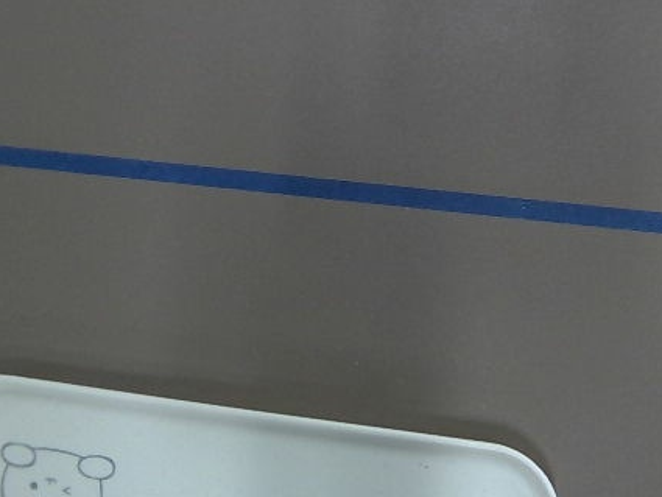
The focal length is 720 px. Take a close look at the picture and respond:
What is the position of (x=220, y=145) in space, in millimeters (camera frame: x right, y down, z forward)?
(-56, -52, 373)

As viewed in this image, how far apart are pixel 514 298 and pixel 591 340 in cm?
4.2

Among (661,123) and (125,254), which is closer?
(661,123)

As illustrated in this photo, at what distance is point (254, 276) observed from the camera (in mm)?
366

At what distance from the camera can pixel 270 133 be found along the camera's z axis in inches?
14.52

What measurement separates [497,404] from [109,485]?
199 mm

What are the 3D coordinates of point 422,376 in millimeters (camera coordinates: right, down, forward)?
(45, 63, 351)

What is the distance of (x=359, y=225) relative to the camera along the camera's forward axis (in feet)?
1.18

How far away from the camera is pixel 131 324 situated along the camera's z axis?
1.231 feet

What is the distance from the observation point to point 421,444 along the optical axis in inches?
13.48

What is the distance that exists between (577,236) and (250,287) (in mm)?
164

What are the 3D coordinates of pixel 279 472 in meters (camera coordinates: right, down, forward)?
(-0.025, 0.111, 0.356)

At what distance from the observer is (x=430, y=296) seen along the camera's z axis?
35.2 centimetres

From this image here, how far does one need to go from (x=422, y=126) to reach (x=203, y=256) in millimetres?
128

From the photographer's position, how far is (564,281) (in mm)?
342

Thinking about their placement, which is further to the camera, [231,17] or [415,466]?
[231,17]

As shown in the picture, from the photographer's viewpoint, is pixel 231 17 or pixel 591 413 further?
pixel 231 17

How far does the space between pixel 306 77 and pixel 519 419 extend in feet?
0.66

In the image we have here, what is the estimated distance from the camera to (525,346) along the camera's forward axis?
343 millimetres

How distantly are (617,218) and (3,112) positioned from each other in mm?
317

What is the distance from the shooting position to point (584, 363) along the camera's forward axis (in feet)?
1.11
